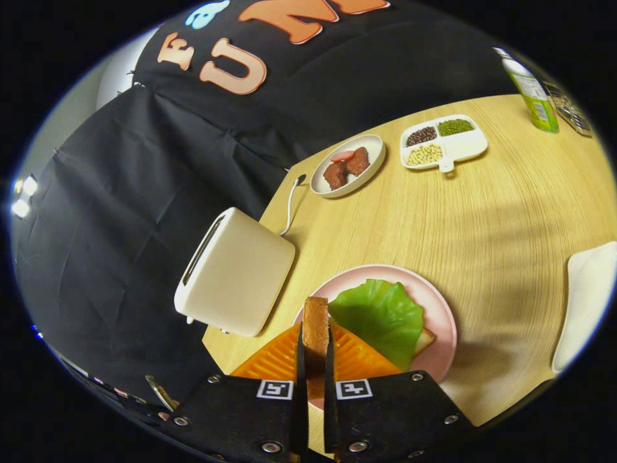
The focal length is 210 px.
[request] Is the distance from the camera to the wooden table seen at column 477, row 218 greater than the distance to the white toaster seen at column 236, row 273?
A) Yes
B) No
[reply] B
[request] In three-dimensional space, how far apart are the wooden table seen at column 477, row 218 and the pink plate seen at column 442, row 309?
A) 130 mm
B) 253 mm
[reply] A
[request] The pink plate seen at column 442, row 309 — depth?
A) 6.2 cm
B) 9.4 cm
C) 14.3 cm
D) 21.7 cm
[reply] C
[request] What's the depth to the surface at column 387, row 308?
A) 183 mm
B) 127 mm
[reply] A
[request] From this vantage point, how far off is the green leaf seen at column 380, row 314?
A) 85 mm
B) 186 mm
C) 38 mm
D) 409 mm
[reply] B
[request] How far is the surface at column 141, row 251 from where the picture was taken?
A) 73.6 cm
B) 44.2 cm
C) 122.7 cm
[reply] A
